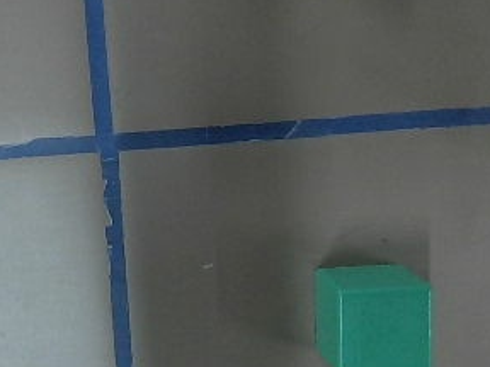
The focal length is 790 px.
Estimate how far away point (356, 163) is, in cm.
44.2
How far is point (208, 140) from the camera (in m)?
0.437
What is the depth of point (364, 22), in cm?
42.8
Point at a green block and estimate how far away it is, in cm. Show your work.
Pixel: (375, 310)
Edge pixels: (316, 324), (430, 321)
Size in pixels = √((430 - 316)² + (324 - 321)²) = 114 px
Real size ≈ 6.2 cm
Depth = focal length × real size / size in pixels = 790 × 6.2 / 114 = 43.0 cm
